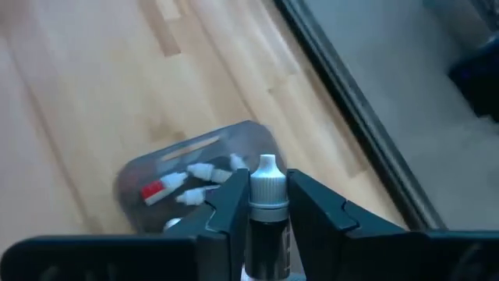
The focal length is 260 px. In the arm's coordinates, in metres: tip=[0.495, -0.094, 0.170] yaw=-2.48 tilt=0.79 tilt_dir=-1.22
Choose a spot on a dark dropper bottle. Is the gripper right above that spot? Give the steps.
Dark dropper bottle: at (265, 204)
Where the gripper would land: (273, 182)
Gap right in the image ≈ -0.007 m
Gap up in the image ≈ -0.011 m
Image right, in the arm's axes = (cos(yaw), sin(yaw)) = (cos(-2.48), sin(-2.48)) = (-0.789, -0.614)
Image up, in the arm's axes = (-sin(yaw), cos(yaw)) = (0.614, -0.789)
Move = gap right · image right + gap up · image up = -0.007 · (-0.789, -0.614) + (-0.011) · (0.614, -0.789) = (-0.001, 0.013) m
Goal = tip + move = (0.495, -0.094) + (-0.001, 0.013) = (0.494, -0.081) m
Distance to move = √((-0.001)² + 0.013²) = 0.013 m
Lined up (within 0.02 m)? 0.013 < 0.02, so yes
